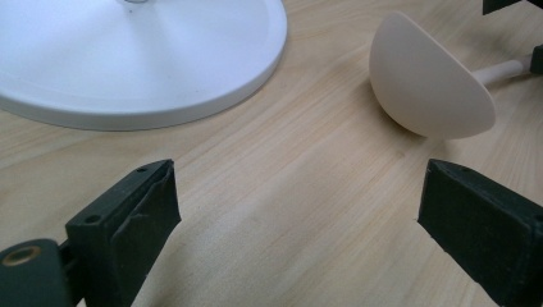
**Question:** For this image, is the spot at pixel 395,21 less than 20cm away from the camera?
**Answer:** yes

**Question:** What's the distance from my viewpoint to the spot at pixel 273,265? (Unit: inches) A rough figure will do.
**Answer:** 5

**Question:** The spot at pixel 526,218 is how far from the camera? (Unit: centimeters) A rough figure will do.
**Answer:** 6

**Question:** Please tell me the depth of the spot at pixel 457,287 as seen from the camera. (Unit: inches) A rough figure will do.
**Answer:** 5

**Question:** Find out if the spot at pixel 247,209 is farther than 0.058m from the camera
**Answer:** yes

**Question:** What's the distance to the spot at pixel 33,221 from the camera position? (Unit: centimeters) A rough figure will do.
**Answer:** 11

